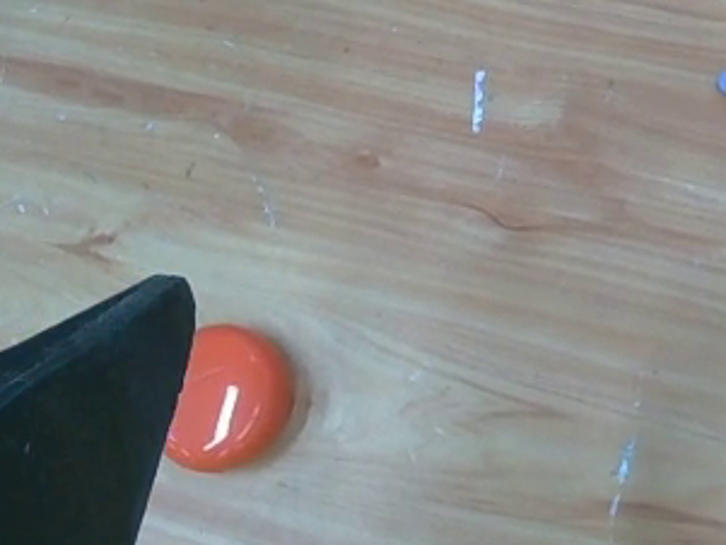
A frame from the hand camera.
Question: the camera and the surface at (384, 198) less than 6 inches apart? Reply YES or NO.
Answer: NO

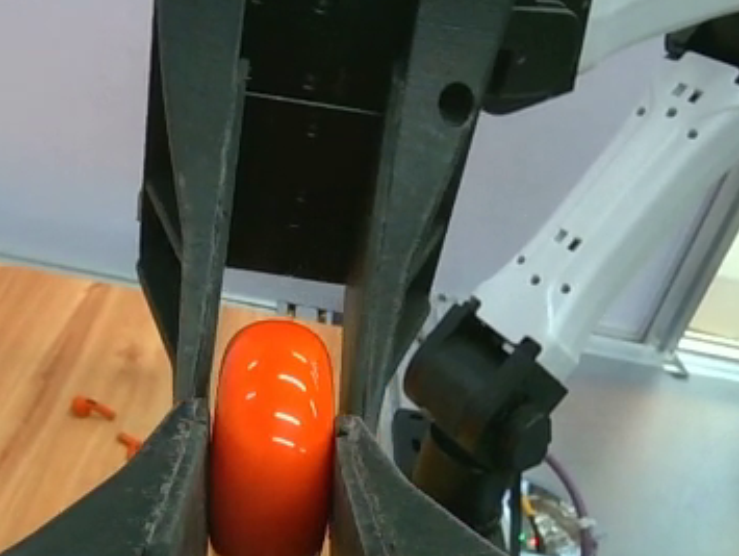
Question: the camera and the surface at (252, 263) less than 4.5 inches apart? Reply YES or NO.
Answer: NO

